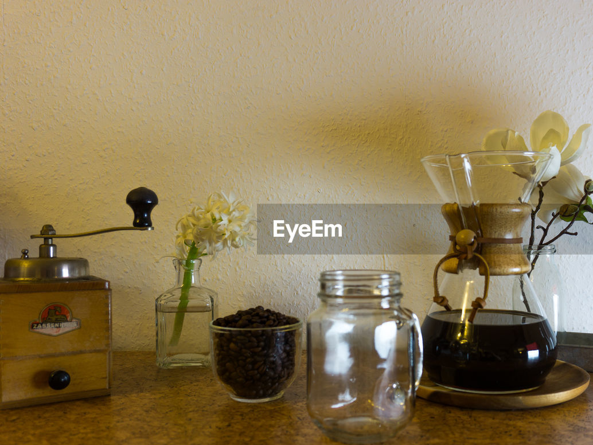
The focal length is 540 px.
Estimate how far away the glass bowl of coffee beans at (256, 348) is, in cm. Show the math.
Edge pixels: (256, 306), (255, 402)
Actual size ≈ 11.7 cm
Apparent size = √((256 − 255)² + (402 − 306)²) = 96 px
Depth = focal length × actual size / apparent size = 540 × 11.7 / 96 = 65.8 cm
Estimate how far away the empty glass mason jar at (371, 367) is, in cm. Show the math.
Edge pixels: (364, 269), (364, 443)
Actual size ≈ 18.6 cm
Apparent size = 443 − 269 = 174 px
Depth = focal length × actual size / apparent size = 540 × 18.6 / 174 = 57.7 cm
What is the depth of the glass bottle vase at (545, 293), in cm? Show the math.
Edge pixels: (538, 246), (558, 342)
Actual size ≈ 15.4 cm
Apparent size = √((558 − 538)² + (342 − 246)²) = 98 px
Depth = focal length × actual size / apparent size = 540 × 15.4 / 98 = 84.9 cm
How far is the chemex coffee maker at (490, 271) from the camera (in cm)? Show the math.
Edge pixels: (490, 151), (490, 392)
Actual size ≈ 29.4 cm
Apparent size = 392 − 151 = 241 px
Depth = focal length × actual size / apparent size = 540 × 29.4 / 241 = 65.9 cm
